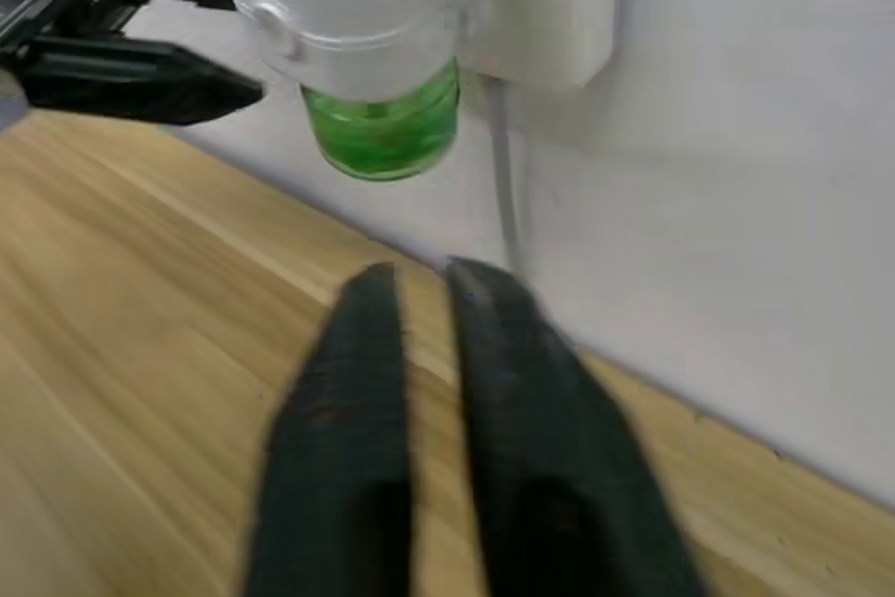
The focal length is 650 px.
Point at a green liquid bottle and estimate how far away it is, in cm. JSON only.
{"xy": [383, 126], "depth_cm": 16.0}
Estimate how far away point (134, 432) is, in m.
0.38
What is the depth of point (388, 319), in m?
0.08
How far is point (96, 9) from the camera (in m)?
0.22
